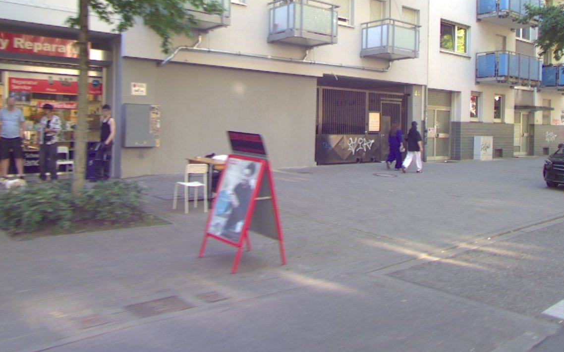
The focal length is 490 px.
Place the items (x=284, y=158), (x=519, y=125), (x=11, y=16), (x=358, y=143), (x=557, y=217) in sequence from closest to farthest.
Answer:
(x=557, y=217), (x=11, y=16), (x=284, y=158), (x=358, y=143), (x=519, y=125)

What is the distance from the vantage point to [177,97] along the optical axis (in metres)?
12.8

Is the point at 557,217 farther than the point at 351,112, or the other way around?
the point at 351,112

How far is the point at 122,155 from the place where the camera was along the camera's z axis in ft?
39.2

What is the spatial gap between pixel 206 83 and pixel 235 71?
102 cm

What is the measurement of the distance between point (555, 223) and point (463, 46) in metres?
17.4

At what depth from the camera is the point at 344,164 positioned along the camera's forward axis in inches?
661

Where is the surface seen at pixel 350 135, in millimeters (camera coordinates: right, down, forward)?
(2386, -1398, 17497)

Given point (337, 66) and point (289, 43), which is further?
point (337, 66)

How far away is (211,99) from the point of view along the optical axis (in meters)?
13.5

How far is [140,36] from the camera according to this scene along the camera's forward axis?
11.7 m

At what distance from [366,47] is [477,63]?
7.89 m

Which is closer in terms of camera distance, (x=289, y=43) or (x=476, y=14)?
(x=289, y=43)

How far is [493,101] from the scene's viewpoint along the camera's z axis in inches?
925

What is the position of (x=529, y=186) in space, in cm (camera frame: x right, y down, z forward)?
(632, 25, 1306)

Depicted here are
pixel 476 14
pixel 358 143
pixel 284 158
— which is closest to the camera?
pixel 284 158

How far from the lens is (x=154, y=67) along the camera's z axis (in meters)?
12.3

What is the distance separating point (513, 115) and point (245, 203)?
66.6 ft

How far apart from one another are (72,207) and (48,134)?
174 inches

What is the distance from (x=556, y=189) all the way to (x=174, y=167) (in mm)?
9737

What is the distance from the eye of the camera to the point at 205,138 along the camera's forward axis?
13460mm

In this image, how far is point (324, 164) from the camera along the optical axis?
1624 centimetres

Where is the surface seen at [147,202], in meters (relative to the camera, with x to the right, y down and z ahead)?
(-2.38, 0.45, 8.67)
